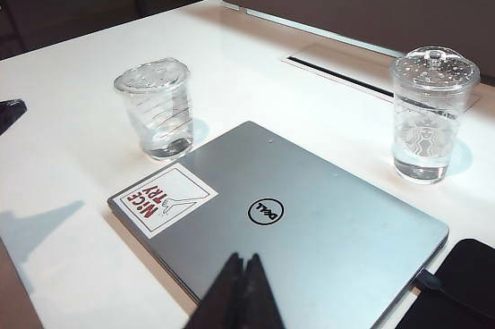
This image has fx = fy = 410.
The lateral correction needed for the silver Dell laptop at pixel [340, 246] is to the right.
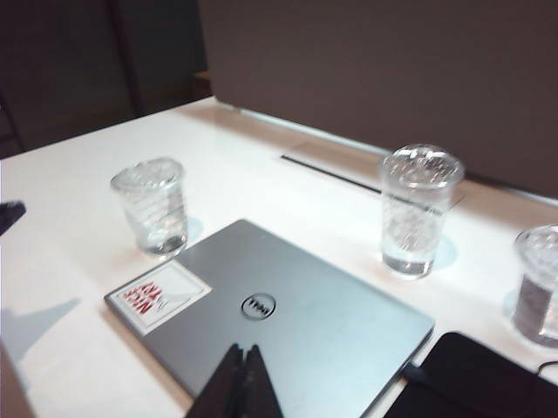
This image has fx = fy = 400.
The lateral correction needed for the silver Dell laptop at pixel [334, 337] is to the right.
